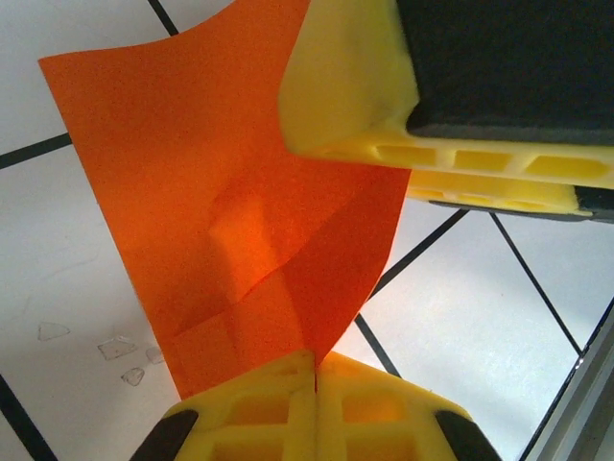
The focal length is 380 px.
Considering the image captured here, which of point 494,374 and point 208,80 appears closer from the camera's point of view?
point 208,80

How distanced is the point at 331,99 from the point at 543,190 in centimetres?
5.4

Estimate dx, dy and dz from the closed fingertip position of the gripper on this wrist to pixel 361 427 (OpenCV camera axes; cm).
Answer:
(0.7, -0.3, -3.4)

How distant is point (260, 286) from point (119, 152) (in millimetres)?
64

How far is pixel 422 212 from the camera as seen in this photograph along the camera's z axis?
0.175 metres

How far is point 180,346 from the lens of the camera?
11.7 centimetres

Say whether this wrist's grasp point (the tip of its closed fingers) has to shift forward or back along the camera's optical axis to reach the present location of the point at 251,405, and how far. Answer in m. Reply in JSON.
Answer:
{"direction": "back", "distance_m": 0.022}

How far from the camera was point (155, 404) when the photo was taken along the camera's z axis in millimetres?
110

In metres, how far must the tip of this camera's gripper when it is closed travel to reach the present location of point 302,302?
0.034

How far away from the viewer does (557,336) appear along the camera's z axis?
0.194 meters

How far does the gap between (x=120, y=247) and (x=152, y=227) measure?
11 mm

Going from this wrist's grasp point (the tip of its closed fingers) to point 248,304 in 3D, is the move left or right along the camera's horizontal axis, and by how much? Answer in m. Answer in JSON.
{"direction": "left", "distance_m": 0.020}

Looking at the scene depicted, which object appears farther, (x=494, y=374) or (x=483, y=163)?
(x=494, y=374)

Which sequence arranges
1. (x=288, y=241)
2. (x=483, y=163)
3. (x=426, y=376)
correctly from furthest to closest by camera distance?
(x=426, y=376) → (x=288, y=241) → (x=483, y=163)

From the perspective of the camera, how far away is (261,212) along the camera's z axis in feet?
0.436

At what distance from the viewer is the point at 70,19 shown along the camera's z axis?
129mm

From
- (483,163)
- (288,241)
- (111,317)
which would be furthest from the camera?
(288,241)

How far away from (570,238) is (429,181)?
0.184 metres

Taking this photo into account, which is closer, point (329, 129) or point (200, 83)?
point (329, 129)

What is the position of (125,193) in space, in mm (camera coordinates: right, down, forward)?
(-58, -13, 122)

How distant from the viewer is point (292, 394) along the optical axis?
0.070 metres

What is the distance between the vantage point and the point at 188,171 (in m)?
0.131

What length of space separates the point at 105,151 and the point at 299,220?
0.067m

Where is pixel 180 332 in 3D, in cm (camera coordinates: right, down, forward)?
(-3.9, 3.1, 11.8)

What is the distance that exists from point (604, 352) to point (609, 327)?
0.017m

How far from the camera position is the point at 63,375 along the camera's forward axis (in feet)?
0.338

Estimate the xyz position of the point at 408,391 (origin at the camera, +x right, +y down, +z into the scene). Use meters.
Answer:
(0.019, 0.030, 0.071)
